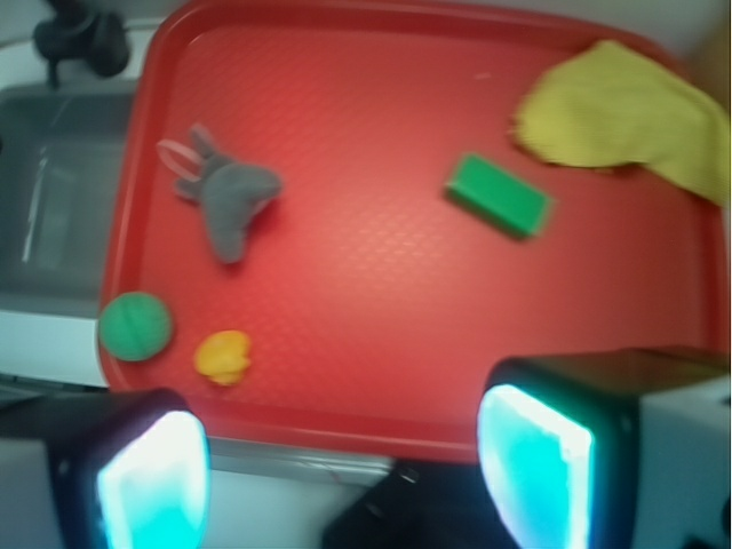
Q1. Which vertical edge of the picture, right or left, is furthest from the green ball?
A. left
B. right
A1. B. right

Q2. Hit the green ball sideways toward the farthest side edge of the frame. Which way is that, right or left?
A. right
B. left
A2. A. right

